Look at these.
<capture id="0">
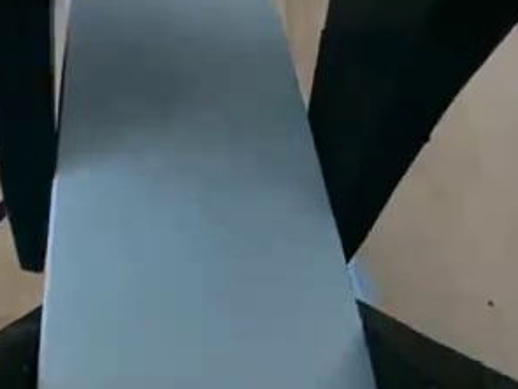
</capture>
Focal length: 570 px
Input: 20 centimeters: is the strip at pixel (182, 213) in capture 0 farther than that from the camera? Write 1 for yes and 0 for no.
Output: 0
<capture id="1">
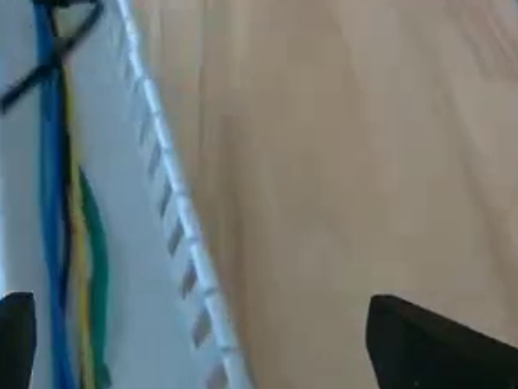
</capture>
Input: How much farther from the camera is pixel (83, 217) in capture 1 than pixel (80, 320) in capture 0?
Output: 11.9 centimeters
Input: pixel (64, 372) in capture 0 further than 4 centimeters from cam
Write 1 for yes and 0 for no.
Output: 1
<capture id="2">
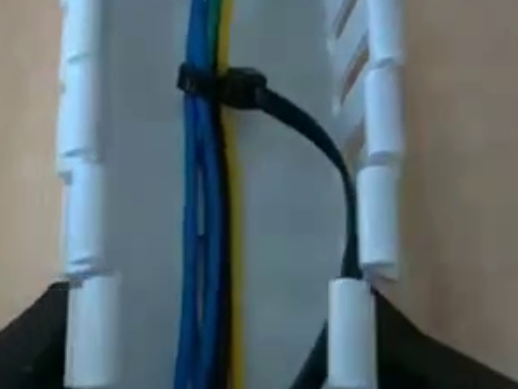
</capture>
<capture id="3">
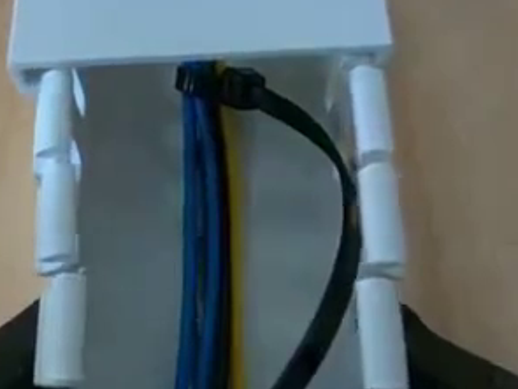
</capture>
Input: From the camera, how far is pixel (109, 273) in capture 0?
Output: 8.3 centimeters
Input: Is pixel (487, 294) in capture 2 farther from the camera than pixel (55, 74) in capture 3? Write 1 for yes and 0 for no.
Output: 1
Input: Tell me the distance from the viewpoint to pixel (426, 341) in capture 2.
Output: 8.7 centimeters
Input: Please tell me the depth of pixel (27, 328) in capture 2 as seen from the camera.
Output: 8.2 centimeters
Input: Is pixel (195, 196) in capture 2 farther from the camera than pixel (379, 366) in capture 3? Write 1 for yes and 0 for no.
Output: 1
